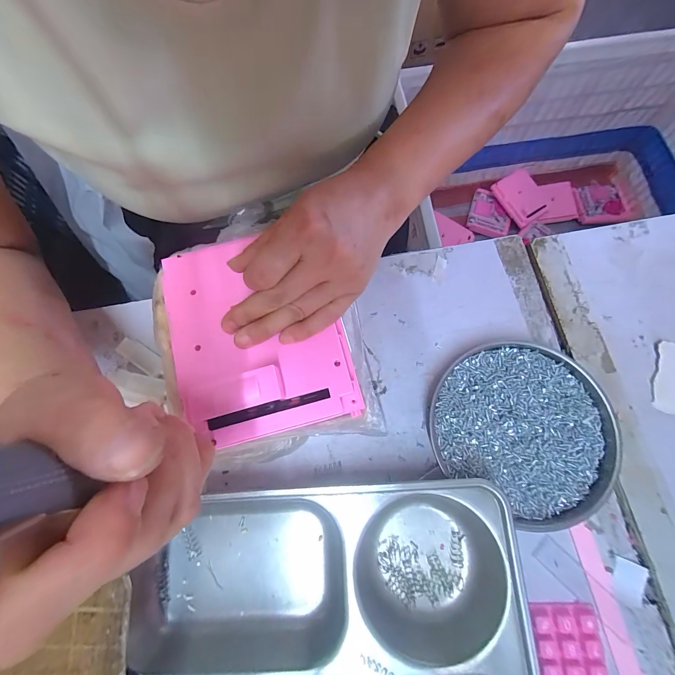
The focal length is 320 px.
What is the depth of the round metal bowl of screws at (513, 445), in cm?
25.5
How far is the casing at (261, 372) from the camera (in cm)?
23.7
